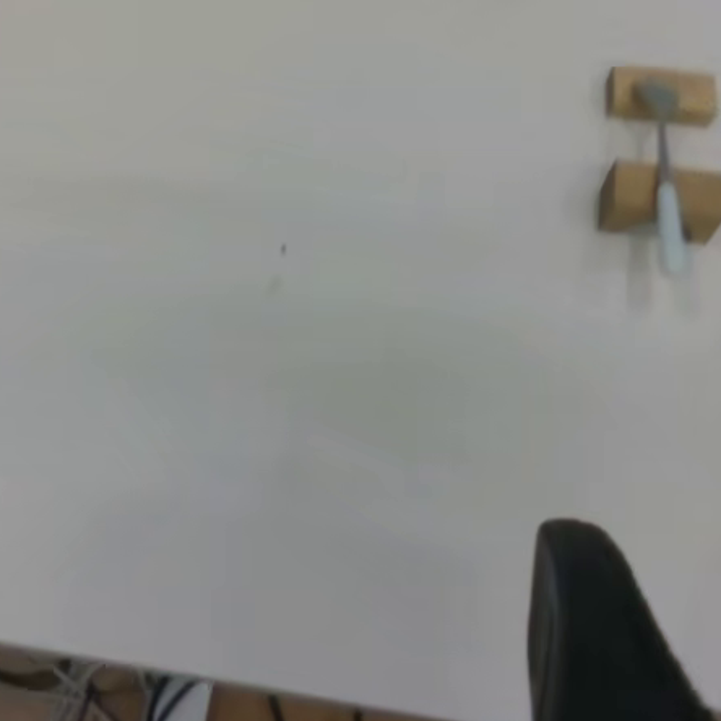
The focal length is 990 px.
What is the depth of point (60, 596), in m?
0.482
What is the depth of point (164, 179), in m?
0.588
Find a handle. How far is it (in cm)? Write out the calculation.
Location: (668, 213)
Edge pixels: (668, 182), (676, 275)
Apparent size = √((676 − 668)² + (275 − 182)²) = 93 px
Real size ≈ 5.2 cm
Depth = focal length × real size ÷ apparent size = 990 × 5.2 ÷ 93 = 55.4 cm
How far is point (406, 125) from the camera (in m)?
0.605
